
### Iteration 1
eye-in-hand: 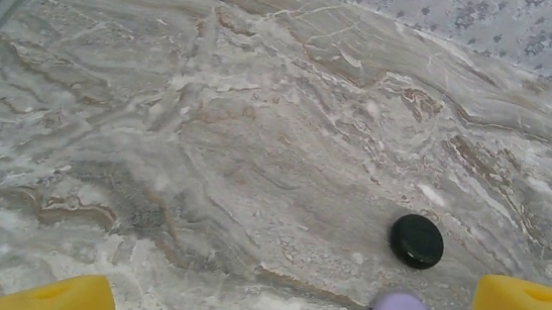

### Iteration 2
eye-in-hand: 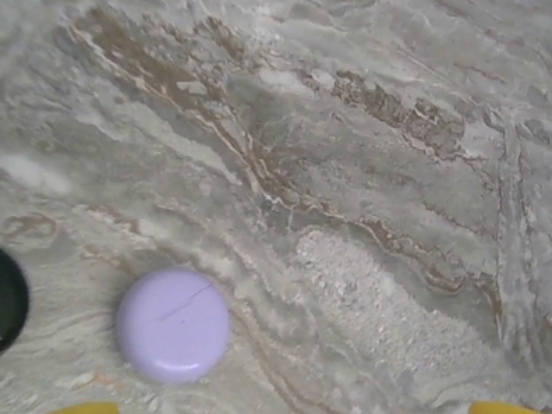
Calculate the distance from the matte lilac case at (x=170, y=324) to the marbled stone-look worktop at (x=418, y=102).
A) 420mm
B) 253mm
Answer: B
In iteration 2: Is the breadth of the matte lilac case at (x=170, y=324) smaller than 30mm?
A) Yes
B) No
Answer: B
